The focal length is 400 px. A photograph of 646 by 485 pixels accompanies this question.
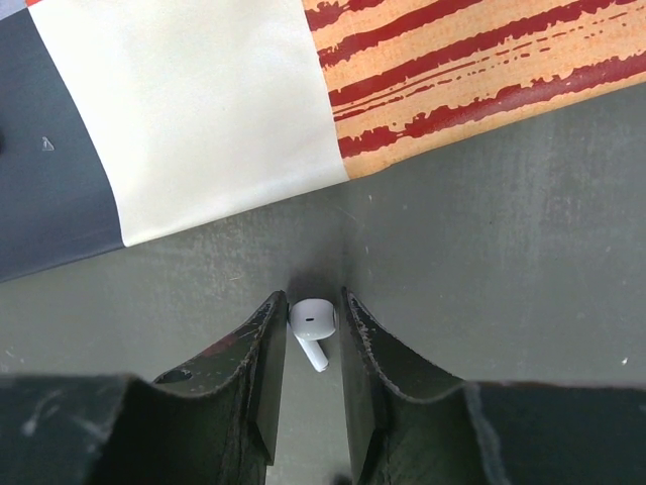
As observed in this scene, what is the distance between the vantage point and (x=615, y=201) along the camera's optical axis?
0.414ft

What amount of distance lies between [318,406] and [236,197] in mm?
94

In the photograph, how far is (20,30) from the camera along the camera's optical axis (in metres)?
0.139

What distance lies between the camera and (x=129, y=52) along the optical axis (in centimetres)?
13.5

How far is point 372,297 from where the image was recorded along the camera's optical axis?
14.9cm

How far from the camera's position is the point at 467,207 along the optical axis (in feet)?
0.441

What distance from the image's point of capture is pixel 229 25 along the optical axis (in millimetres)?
126

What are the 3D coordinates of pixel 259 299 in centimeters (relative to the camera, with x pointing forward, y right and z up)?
(15.8, -2.5, -2.1)

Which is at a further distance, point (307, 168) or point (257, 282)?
point (257, 282)

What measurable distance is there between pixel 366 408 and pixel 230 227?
9.8 centimetres

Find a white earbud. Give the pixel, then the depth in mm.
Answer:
(311, 320), 144 mm

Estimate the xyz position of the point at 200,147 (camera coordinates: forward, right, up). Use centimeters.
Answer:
(14.0, -4.3, 3.5)

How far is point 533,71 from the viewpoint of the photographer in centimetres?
10.8

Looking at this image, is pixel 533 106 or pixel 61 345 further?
pixel 61 345

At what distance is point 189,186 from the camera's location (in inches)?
5.70

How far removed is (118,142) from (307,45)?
0.258 ft

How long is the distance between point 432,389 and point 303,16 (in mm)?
112

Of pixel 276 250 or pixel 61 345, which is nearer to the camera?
pixel 276 250
